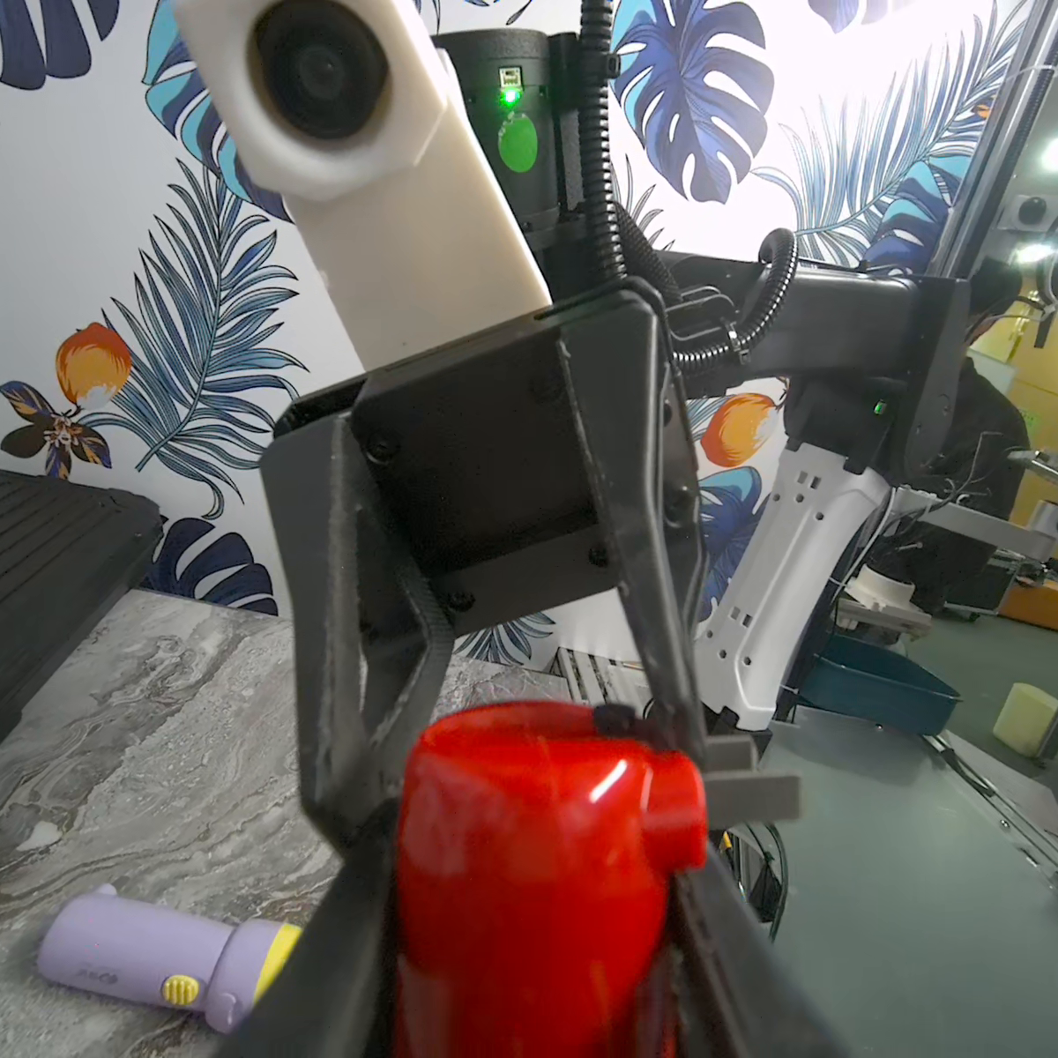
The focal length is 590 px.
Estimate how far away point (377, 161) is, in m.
0.112
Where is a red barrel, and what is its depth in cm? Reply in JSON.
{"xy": [529, 825], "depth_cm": 6.9}
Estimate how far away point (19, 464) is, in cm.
63.5
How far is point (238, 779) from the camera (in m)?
0.447
